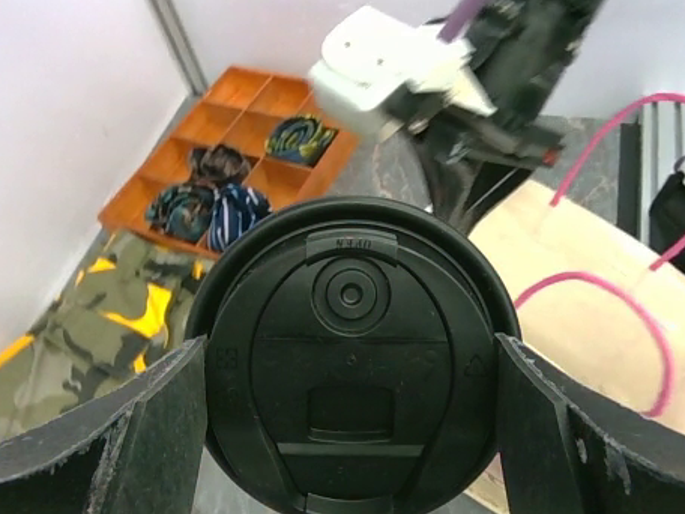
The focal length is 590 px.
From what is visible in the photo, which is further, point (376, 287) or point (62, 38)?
point (62, 38)

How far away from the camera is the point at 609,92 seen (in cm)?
83.8

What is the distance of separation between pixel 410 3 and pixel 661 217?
17.99 inches

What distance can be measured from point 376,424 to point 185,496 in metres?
0.05

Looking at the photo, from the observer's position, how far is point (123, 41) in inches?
35.24

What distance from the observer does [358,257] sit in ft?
0.48

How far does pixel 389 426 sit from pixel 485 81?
0.21 metres

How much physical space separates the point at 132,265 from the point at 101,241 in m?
0.14

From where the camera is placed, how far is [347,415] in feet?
0.46

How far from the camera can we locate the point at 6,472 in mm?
69

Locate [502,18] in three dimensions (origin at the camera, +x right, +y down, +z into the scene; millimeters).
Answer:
(78, -116, 287)

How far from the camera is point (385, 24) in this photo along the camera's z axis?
0.837 feet

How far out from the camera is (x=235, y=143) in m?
0.89

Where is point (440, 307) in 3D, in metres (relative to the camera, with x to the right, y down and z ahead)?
(0.024, 0.012, 0.142)

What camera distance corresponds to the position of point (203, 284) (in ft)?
0.49

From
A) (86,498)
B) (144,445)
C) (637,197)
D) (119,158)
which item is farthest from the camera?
(119,158)

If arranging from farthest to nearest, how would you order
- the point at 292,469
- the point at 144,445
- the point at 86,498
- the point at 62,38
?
the point at 62,38, the point at 292,469, the point at 144,445, the point at 86,498

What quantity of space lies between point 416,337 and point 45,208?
77.4cm

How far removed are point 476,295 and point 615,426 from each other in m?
0.06

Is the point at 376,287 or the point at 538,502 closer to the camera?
the point at 538,502

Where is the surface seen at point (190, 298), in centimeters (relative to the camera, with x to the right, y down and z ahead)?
(-18.2, 5.0, 71.1)

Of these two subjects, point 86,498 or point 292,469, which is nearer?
point 86,498

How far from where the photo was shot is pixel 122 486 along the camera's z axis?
9.1cm
